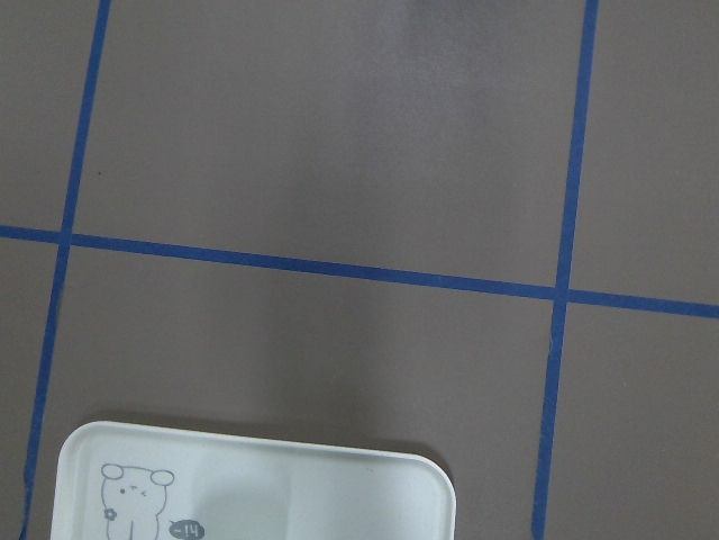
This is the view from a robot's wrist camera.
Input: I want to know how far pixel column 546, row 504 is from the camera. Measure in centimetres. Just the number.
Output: 39.5
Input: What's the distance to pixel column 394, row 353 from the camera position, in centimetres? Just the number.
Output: 40.8
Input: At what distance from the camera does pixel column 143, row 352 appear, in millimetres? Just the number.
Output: 421
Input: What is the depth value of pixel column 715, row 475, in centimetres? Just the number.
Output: 38.8
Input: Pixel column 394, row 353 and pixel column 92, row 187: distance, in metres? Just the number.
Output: 0.285
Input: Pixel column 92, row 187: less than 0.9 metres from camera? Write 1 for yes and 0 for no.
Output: 1
